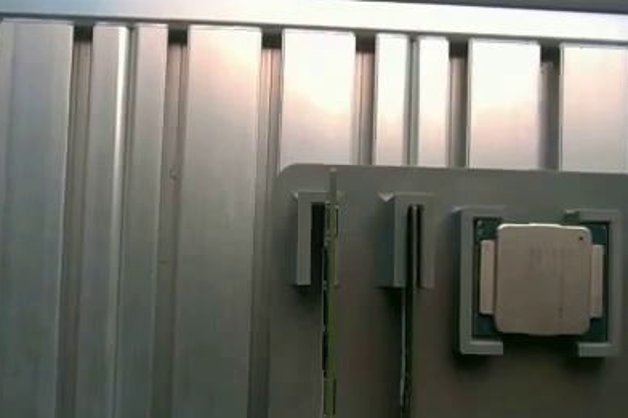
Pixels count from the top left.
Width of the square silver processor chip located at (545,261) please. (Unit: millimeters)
about 37 mm
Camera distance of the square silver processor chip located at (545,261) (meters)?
about 0.244 m
